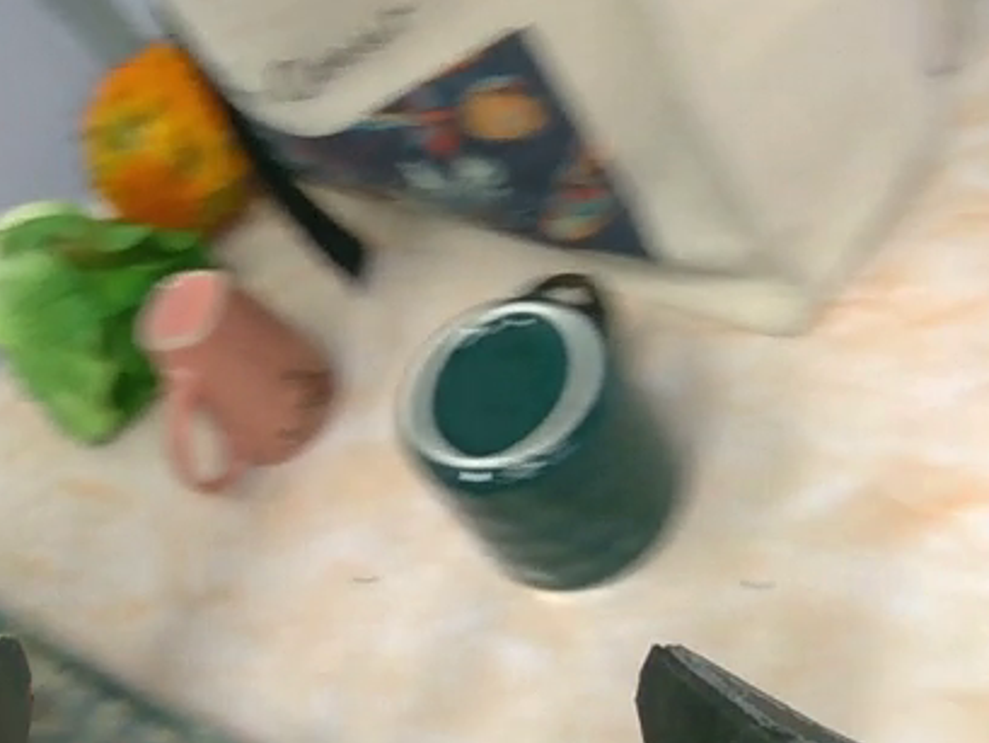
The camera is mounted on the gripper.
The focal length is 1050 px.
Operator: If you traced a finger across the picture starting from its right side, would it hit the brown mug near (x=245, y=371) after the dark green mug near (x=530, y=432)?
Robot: yes
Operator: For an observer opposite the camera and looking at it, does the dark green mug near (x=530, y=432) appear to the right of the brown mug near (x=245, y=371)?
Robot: no
